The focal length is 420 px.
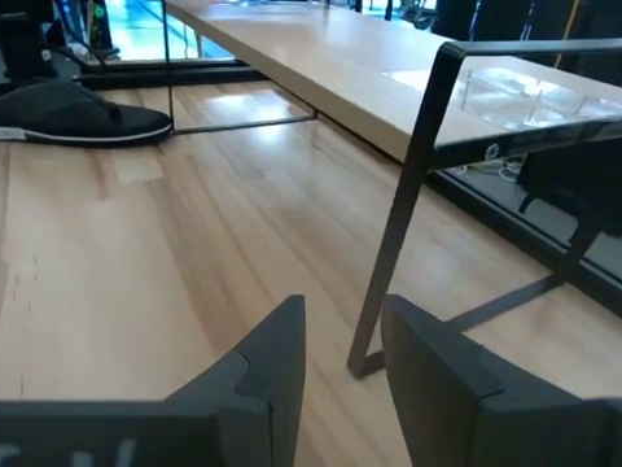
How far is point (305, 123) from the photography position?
58.0 cm

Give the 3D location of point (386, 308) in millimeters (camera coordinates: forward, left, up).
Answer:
(98, -18, -17)

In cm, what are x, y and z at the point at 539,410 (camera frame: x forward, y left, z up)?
(4.6, -2.5, -1.9)

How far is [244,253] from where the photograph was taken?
1.082ft

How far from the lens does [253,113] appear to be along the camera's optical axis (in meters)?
0.598

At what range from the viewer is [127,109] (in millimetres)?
506

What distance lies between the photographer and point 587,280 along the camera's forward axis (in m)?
0.323

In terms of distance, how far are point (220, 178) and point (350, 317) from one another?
0.712ft

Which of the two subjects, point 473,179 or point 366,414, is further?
point 473,179

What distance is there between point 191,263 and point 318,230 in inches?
4.45

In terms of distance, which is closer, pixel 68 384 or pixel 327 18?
pixel 68 384

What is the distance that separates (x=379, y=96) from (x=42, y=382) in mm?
230

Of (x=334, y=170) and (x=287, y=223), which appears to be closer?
(x=287, y=223)

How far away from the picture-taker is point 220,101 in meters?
0.630

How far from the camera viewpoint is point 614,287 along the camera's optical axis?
0.307m

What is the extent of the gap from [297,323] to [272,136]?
0.469 metres

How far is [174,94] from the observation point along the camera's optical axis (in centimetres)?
64.0
